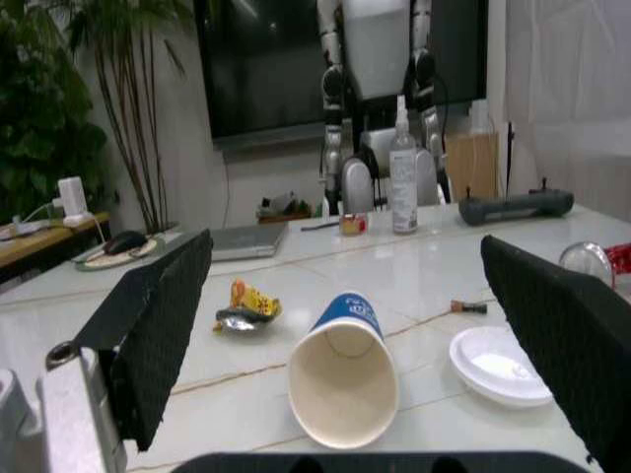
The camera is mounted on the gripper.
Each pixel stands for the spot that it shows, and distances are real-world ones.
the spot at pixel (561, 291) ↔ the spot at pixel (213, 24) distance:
257.3 cm
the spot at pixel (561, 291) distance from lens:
8.1 cm
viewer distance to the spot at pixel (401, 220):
69.6 cm
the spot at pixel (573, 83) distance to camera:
144.0 cm
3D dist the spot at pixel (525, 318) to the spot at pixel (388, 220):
72.9 cm
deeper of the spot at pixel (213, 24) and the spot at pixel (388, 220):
the spot at pixel (213, 24)
